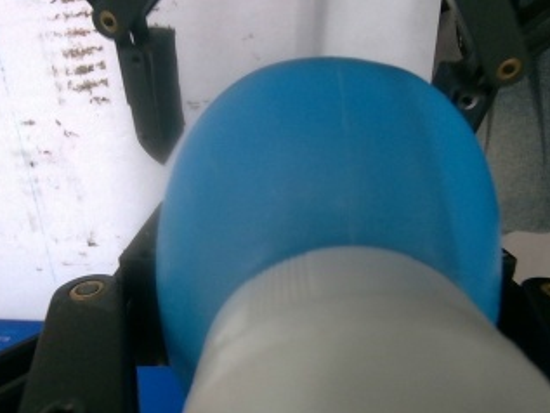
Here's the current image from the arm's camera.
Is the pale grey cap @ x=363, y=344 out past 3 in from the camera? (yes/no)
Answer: No
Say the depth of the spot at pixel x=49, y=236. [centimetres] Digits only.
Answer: 30.4
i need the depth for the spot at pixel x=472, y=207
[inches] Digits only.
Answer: 3.2
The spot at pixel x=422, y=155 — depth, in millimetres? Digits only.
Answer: 80
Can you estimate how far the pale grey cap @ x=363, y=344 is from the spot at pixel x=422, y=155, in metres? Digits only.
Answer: 0.045
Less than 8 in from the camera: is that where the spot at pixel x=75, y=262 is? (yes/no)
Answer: No
